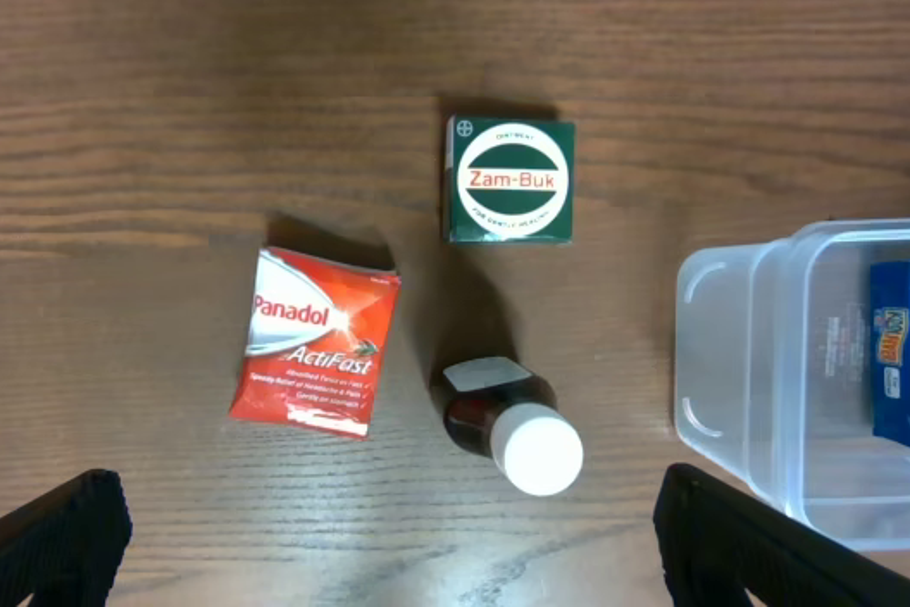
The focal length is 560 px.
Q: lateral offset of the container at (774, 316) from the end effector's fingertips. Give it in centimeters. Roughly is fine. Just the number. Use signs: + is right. 16
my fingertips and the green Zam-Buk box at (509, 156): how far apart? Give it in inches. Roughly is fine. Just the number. 9
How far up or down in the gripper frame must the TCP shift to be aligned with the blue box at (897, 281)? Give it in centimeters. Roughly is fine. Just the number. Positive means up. -5
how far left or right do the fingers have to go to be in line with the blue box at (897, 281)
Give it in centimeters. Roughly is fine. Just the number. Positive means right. 28
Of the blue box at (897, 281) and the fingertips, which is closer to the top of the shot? the blue box at (897, 281)
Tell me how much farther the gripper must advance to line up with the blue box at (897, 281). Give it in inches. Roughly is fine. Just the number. 8
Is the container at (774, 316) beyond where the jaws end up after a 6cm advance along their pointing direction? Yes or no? yes
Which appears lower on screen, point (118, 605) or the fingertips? point (118, 605)
